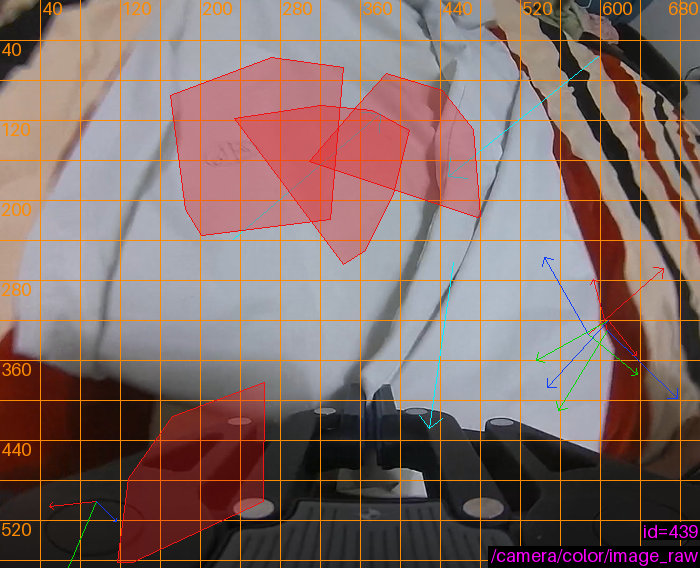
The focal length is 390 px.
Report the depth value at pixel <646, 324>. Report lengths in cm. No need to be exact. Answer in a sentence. Pixel <646, 324> sits 29 cm from the camera.
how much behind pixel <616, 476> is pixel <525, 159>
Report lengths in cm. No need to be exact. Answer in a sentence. Along the depth axis, pixel <525, 159> lies beyond pixel <616, 476> by 21 cm.
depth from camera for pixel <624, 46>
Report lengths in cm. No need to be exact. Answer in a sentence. The distance from the camera to pixel <624, 46> is 132 cm.
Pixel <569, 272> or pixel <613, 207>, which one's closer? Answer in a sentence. In this photo, of pixel <613, 207> and pixel <569, 272>, the one closer to the camera is pixel <569, 272>.
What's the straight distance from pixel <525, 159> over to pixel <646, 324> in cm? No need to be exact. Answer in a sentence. Pixel <525, 159> and pixel <646, 324> are 20 cm apart.
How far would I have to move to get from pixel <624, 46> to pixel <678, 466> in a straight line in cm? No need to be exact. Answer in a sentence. Pixel <624, 46> and pixel <678, 466> sit about 205 cm from each other.
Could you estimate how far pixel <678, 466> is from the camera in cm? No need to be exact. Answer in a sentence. The camera sees pixel <678, 466> at a depth of 23 cm.
